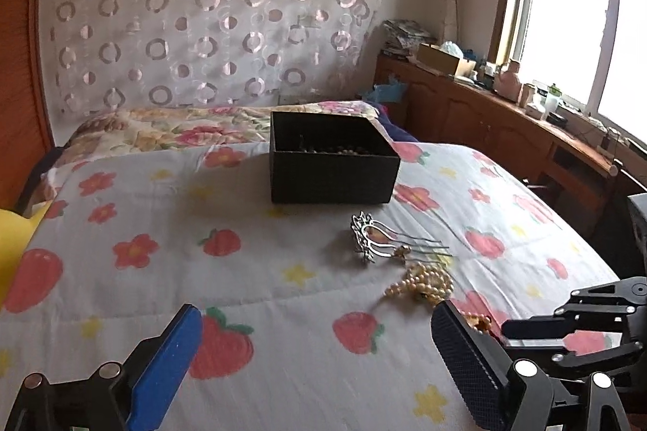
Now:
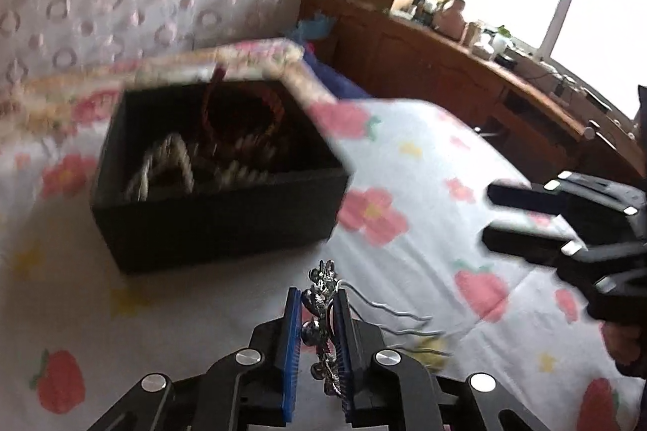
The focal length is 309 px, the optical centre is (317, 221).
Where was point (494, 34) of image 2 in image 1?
[546, 94]
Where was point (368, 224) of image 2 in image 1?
[412, 201]
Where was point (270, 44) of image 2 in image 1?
[350, 104]
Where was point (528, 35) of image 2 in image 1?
[575, 92]
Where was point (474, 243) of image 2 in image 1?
[483, 221]
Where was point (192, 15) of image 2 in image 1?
[279, 72]
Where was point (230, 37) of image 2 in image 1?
[313, 95]
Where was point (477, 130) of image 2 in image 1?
[524, 180]
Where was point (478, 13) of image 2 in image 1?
[531, 74]
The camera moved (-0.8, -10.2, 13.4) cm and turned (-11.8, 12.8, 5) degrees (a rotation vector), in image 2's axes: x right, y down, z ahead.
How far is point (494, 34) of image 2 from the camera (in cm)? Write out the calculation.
Match in image 1: (546, 94)
Lens distortion: too large to triangulate
Estimated depth ≈ 119.6 cm
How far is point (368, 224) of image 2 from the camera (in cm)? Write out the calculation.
Match in image 1: (412, 201)
Lens distortion: small
Corrected for the turn = (412, 201) rotated by (11.8, -12.8, -5) degrees = (337, 132)
Disparity in y = 132 - 224 = -92 px
Pixels from centre = 132 - 221 = -89 px
Depth = (focal length × move down - pixels from centre × move ahead) / disparity = (309 × (-10.2) - (-89) × 13.4) / (-92) = (-3151.8 - (-1192.6)) / (-92) = -1959.2 / (-92) = 21.3 cm
